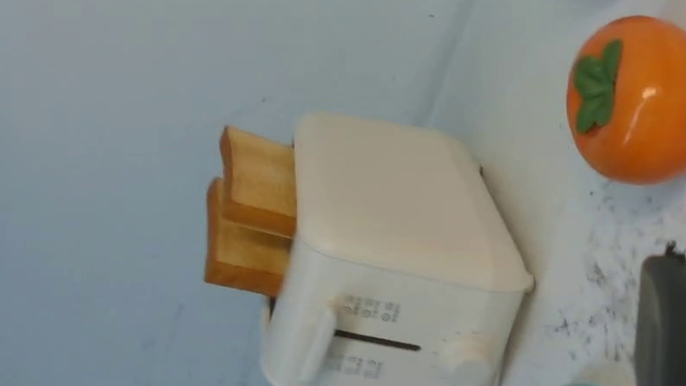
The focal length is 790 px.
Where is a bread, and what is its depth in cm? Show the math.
Location: (251, 212)
Endpoints: (224, 183), (294, 180)
Size in the image = sqrt((294 - 224)^2 + (183 - 180)^2) = 70 px
Real size: about 5.0 cm
Distance = focal length * real size / size in the image = 790 * 5.0 / 70 = 56.4 cm
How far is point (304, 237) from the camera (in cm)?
49.0
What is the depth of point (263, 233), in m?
0.546
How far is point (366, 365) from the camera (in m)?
0.509
